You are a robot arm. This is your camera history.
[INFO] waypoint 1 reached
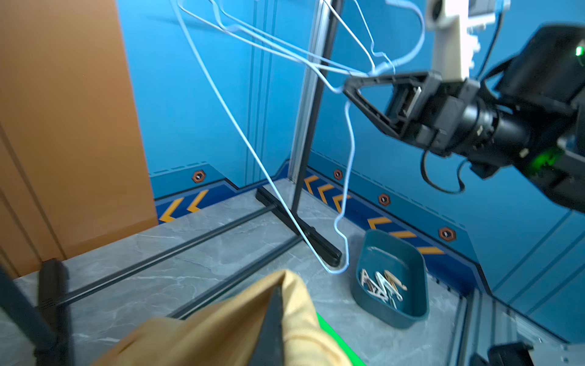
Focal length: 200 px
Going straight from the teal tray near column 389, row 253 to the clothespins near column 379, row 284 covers 0.13 m.
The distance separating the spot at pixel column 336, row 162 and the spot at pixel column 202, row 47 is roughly 0.59 m.
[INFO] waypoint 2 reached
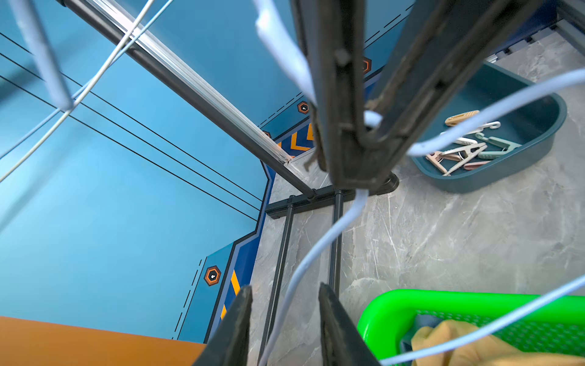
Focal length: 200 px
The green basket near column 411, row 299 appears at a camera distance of 0.23 m.
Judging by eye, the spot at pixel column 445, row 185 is 0.32 m from the camera.
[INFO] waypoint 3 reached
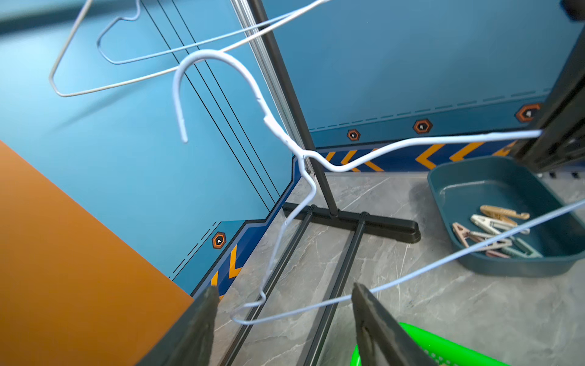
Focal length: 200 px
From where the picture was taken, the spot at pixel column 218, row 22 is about 0.57 m away.
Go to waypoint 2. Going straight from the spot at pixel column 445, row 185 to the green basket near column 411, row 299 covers 0.18 m.
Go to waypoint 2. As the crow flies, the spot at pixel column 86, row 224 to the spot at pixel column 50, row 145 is 0.16 m.
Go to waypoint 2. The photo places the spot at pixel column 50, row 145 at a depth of 0.40 m.
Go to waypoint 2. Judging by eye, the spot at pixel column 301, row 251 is 0.51 m from the camera.
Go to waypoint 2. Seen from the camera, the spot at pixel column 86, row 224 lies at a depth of 0.40 m.
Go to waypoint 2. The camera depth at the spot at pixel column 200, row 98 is 0.36 m.
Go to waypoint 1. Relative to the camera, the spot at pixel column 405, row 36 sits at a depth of 0.58 m.
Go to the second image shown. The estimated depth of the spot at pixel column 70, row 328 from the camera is 0.35 m.
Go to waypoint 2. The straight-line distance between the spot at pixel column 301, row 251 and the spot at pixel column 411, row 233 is 0.25 m.
